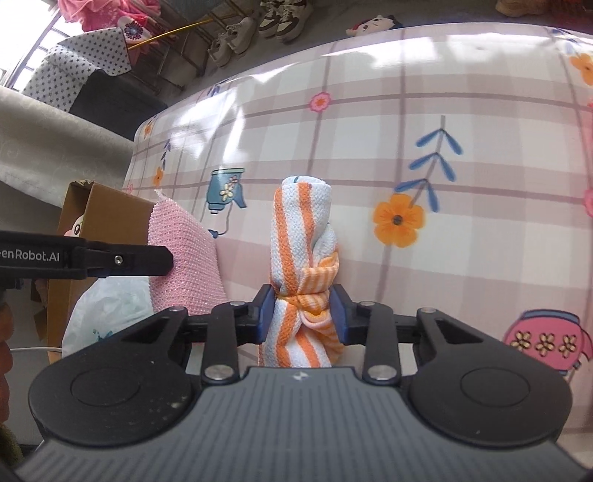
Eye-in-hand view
<question>From the camera, how far is the spot at [95, 196], in centimeters? Roughly is fine.</question>
<answer>26</answer>
<question>how far away is the spot at [97, 194] from the camera in this shot
In centimeters, please. Roughly is fine.</question>
<answer>26</answer>
<question>Guess how far the spot at [513, 344] is from the lens. In centimeters, please. Roughly is fine.</question>
<answer>12</answer>
<question>How far from the camera would you say the spot at [142, 334] is, in centimeters? Roughly is fine.</question>
<answer>7</answer>
<question>How far does the spot at [260, 43] lie from the point of view of this shot, in centimeters? Roughly is fine.</question>
<answer>109</answer>
